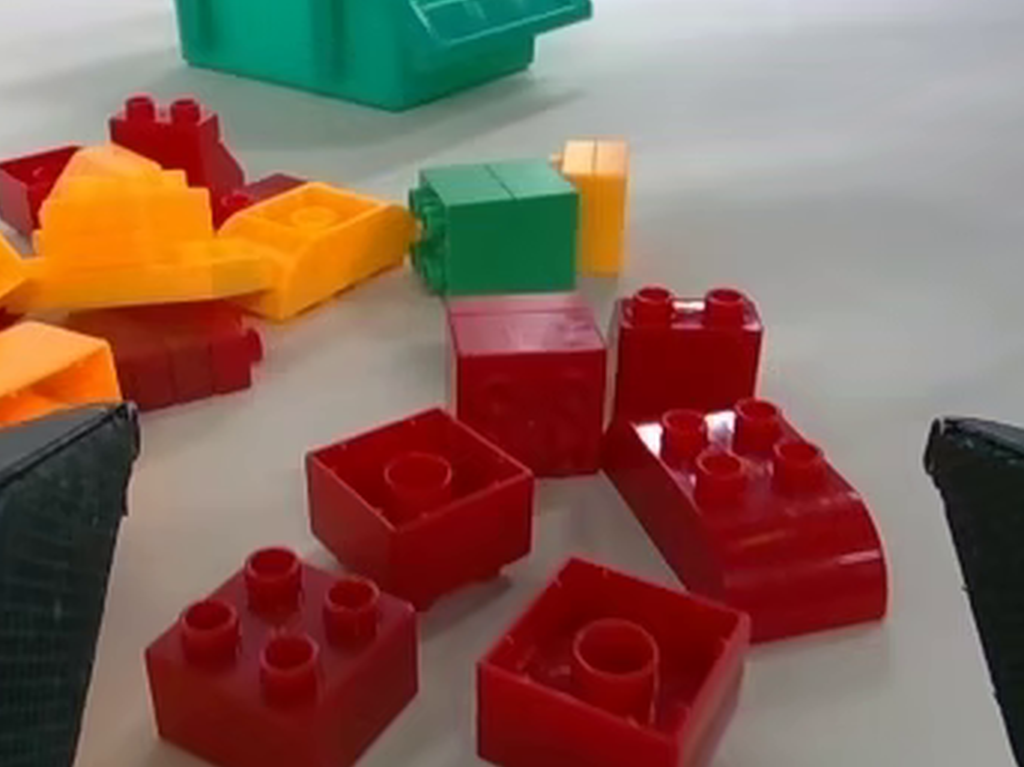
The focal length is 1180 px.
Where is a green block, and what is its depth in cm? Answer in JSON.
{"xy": [500, 222], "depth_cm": 31.0}
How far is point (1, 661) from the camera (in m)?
0.07
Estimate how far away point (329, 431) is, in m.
0.27
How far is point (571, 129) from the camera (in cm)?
46.8
